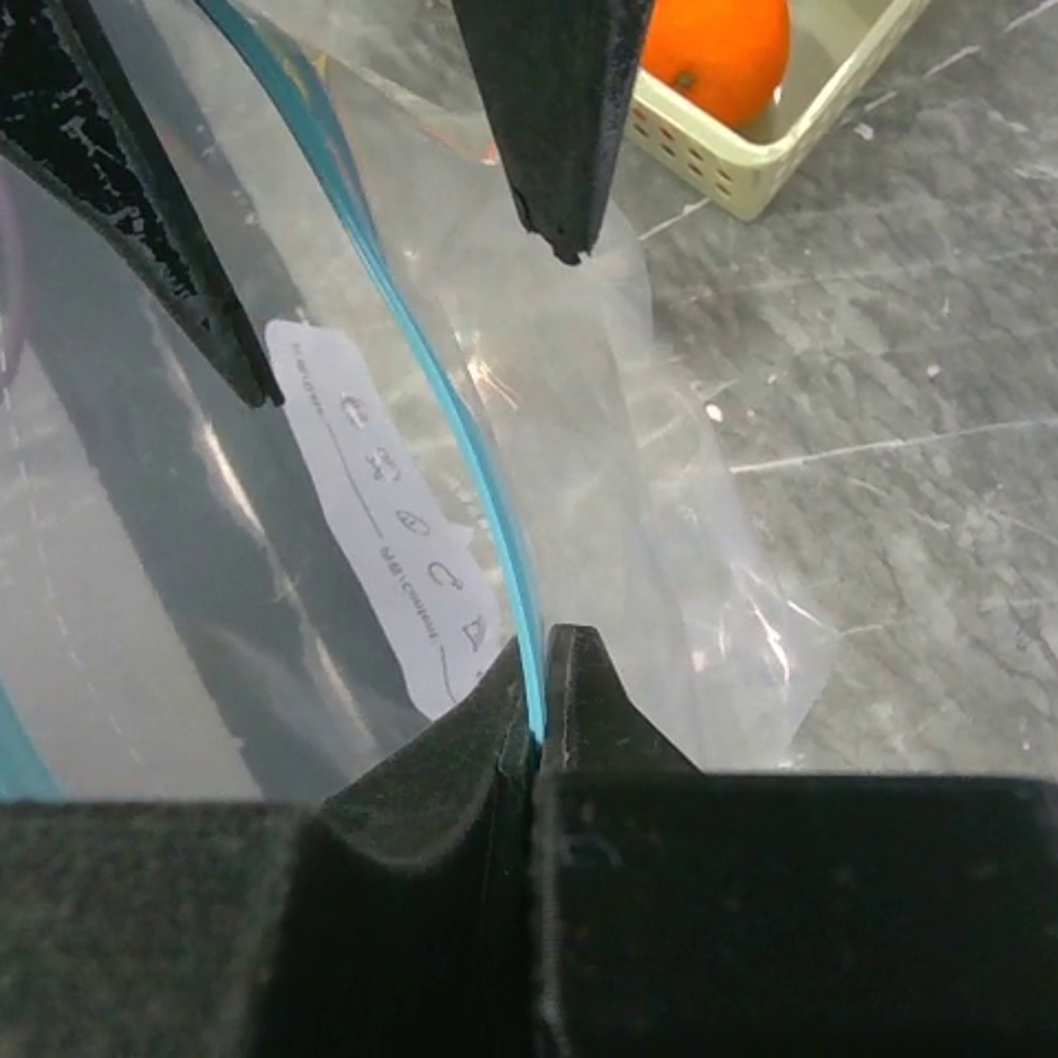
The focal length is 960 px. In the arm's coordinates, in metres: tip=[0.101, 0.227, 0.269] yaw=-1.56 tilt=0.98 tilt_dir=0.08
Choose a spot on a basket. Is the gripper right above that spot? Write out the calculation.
Basket: at (739, 164)
Going straight down, the gripper lands at: (648, 635)
Gap right in the picture ≈ 0.038 m
Gap up in the picture ≈ 0.167 m
Picture right, in the arm's axes = (cos(yaw), sin(yaw)) = (cos(-1.56), sin(-1.56)) = (0.011, -1.000)
Picture up, in the arm's axes = (-sin(yaw), cos(yaw)) = (1.000, 0.011)
Move = gap right × picture right + gap up × picture up = 0.038 × (0.011, -1.000) + 0.167 × (1.000, 0.011) = (0.167, -0.036) m
New position = tip + move = (0.101, 0.227) + (0.167, -0.036) = (0.268, 0.191) m
Distance to move = √(0.167² + (-0.036)²) = 0.171 m
Lined up (within 0.02 m)? 0.171 ≥ 0.02, so no
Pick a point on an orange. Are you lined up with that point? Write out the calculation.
Orange: at (739, 54)
Going straight down, the gripper lands at: (648, 635)
Gap right in the picture ≈ 0.039 m
Gap up in the picture ≈ 0.219 m
Picture right, in the arm's axes = (cos(yaw), sin(yaw)) = (cos(-1.56), sin(-1.56)) = (0.011, -1.000)
Picture up, in the arm's axes = (-sin(yaw), cos(yaw)) = (1.000, 0.011)
Move = gap right × picture right + gap up × picture up = 0.039 × (0.011, -1.000) + 0.219 × (1.000, 0.011) = (0.219, -0.037) m
New position = tip + move = (0.101, 0.227) + (0.219, -0.037) = (0.320, 0.190) m
Distance to move = √(0.219² + (-0.037)²) = 0.222 m
Lined up (within 0.02 m)? 0.222 ≥ 0.02, so no
